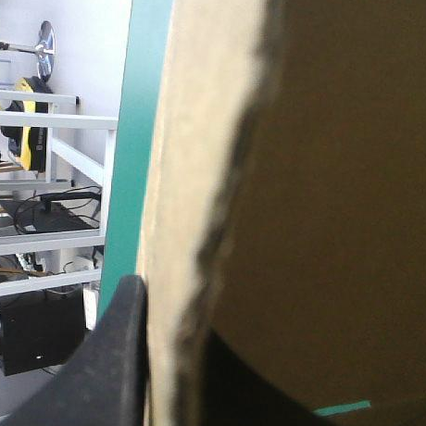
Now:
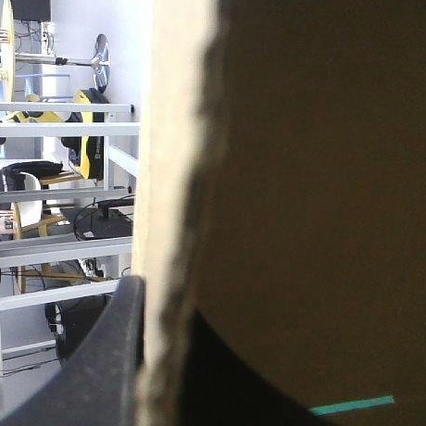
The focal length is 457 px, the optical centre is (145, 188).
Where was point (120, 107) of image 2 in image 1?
[65, 99]
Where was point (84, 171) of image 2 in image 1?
[25, 163]
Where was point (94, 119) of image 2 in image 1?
[37, 109]
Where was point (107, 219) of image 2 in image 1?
[50, 212]
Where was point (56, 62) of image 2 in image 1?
out of view
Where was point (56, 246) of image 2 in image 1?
out of view
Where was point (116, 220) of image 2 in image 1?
[58, 214]
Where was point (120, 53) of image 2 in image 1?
[66, 42]
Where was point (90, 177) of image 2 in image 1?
[31, 168]
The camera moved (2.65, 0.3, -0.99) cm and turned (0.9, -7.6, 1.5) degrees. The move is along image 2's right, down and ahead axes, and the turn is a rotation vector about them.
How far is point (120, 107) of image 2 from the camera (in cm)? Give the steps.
Match in image 1: (65, 99)
Lens distortion: small
Corrected for the turn = (65, 99) rotated by (-0.9, 7.6, -1.5) degrees = (124, 109)
Parallax in x = 124 - 120 = 4 px, too small to triangulate
Depth by eye: about 290.4 cm
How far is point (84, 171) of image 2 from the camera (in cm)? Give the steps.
Match in image 1: (25, 163)
Lens distortion: small
Corrected for the turn = (25, 163) rotated by (-0.9, 7.6, -1.5) degrees = (88, 173)
Parallax in x = 88 - 84 = 4 px, too small to triangulate
Depth by eye: about 337.5 cm
